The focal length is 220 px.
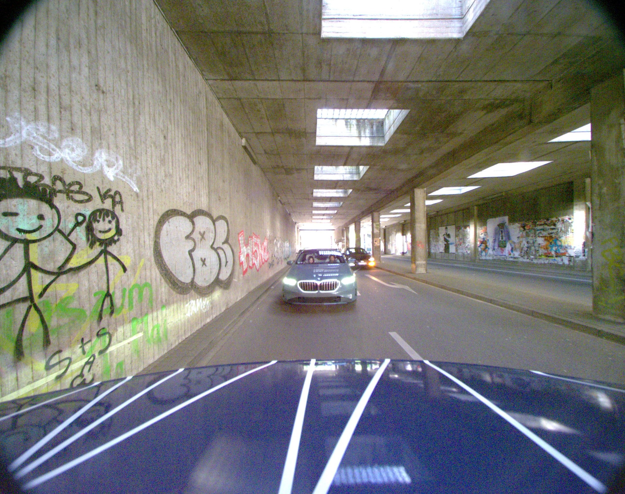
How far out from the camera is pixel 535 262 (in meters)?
13.1

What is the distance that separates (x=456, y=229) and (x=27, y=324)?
2414 centimetres

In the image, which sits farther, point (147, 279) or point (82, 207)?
point (147, 279)

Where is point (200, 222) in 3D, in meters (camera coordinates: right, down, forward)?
(-2.18, -0.51, 4.21)

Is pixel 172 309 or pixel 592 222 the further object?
pixel 592 222

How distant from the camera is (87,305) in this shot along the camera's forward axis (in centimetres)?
207

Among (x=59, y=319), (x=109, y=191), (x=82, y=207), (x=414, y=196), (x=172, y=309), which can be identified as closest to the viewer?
(x=59, y=319)

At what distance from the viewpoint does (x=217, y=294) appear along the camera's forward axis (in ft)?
16.2

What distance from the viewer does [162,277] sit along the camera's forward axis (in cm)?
314

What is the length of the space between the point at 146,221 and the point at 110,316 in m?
1.20

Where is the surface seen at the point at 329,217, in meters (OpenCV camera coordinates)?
(1.88, -3.78, 26.13)

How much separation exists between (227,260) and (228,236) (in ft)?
2.01

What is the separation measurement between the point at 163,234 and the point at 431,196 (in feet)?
51.9

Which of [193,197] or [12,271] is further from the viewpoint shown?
[193,197]

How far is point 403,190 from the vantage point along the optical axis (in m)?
11.7

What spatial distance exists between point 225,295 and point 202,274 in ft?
3.92

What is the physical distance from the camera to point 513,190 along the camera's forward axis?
45.6 ft

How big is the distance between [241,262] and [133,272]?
407 centimetres

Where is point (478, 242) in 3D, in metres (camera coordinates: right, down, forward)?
(13.21, -0.57, 17.59)

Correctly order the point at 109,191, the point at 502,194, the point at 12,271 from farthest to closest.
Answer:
the point at 502,194
the point at 109,191
the point at 12,271

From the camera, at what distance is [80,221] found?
2.03m

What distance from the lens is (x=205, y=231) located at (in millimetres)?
4424

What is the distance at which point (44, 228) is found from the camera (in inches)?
69.4
